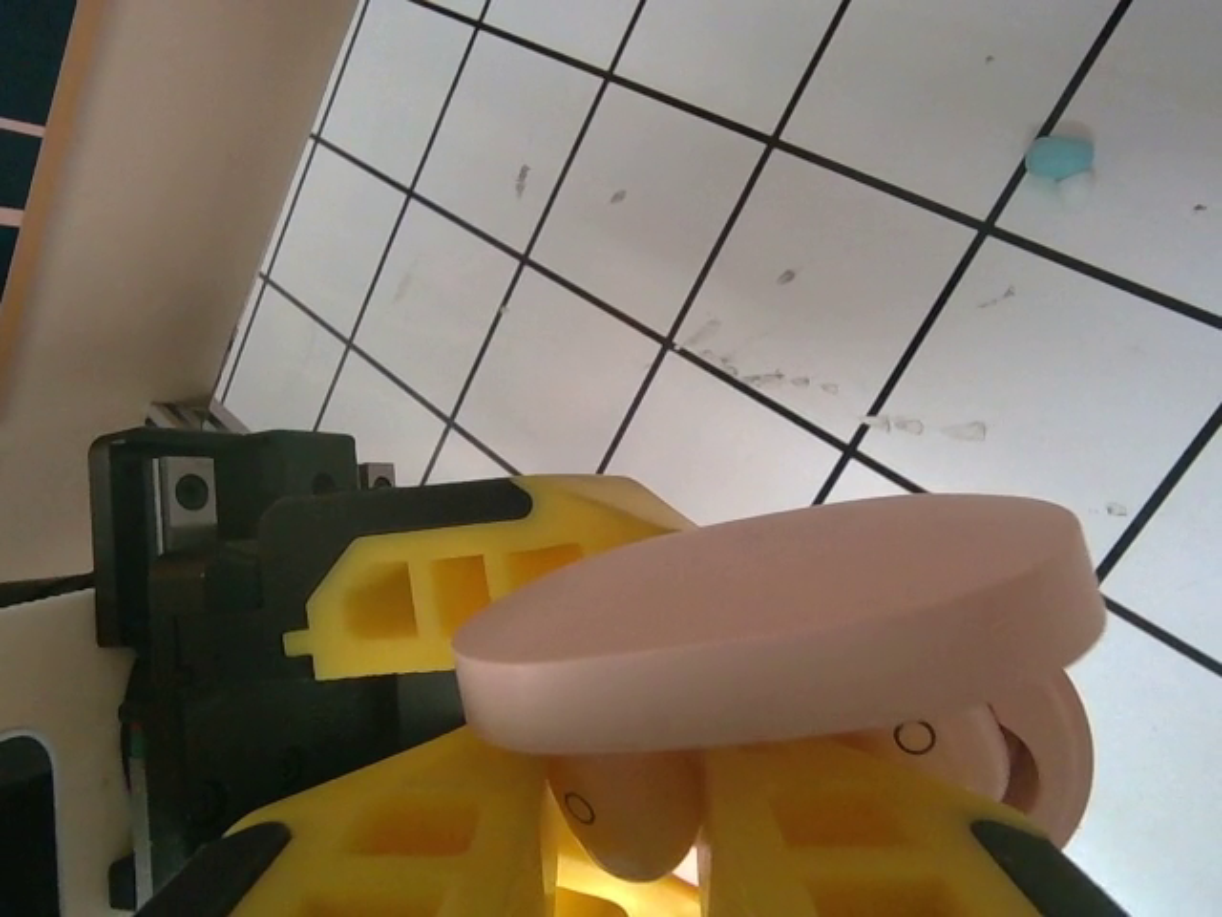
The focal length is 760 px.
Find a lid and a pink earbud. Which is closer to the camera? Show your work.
Lid: at (783, 621), depth ≈ 5.6 cm
Pink earbud: at (627, 818), depth ≈ 8.5 cm
Compare the depths: 5.6 < 8.5
Answer: lid
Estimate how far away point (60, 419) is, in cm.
54.0
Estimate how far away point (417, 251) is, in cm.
44.4
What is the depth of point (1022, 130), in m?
0.283
